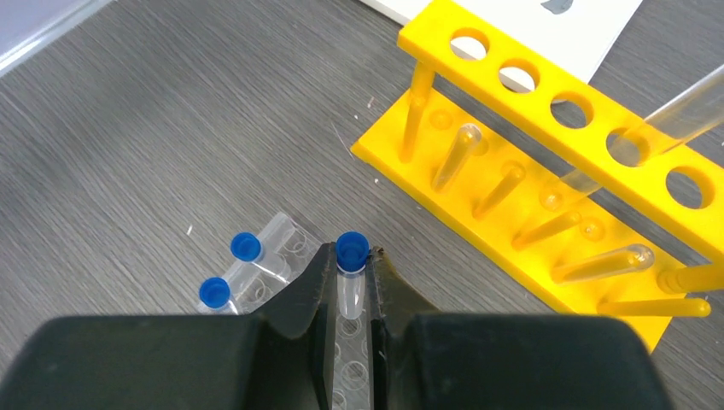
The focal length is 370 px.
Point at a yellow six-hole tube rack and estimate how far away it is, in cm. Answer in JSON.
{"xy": [562, 248], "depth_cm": 24.0}
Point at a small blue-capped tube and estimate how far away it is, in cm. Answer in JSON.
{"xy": [353, 245], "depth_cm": 13.6}
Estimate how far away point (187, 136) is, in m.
0.285
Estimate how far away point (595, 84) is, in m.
0.296
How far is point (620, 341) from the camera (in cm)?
3.2
